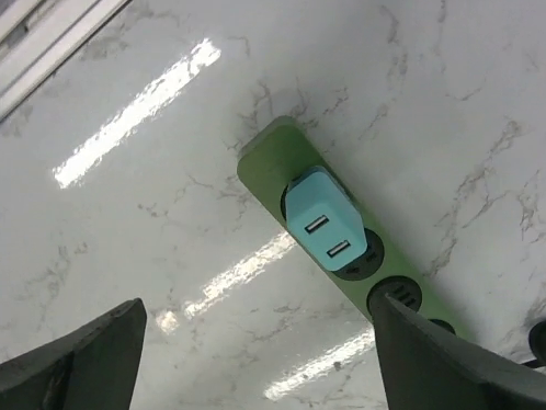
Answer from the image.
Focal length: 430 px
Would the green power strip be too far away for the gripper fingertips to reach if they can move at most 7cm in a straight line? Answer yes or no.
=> Yes
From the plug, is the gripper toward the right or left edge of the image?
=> left
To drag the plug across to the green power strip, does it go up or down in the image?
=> up
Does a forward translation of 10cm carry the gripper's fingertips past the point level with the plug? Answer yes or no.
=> Yes
